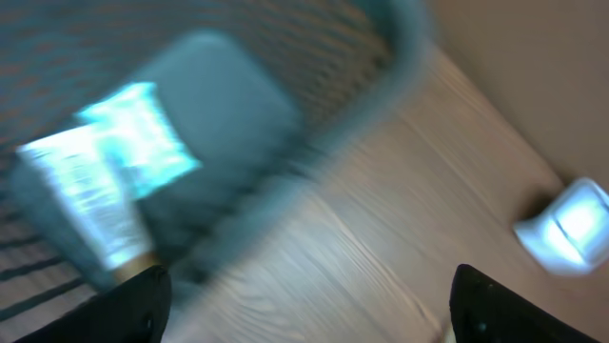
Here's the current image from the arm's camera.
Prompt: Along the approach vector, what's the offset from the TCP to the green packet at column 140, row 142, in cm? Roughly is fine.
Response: approximately 32 centimeters

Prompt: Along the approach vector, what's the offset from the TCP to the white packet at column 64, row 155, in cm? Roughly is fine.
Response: approximately 27 centimeters

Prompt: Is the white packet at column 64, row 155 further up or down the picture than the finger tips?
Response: up

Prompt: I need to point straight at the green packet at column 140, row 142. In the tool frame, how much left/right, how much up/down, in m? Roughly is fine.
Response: 0.22 meters left, 0.07 meters down

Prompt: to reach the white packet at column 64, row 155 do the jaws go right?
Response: no

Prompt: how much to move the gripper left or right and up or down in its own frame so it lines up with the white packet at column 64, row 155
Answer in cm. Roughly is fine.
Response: 29 centimeters left, 7 centimeters down

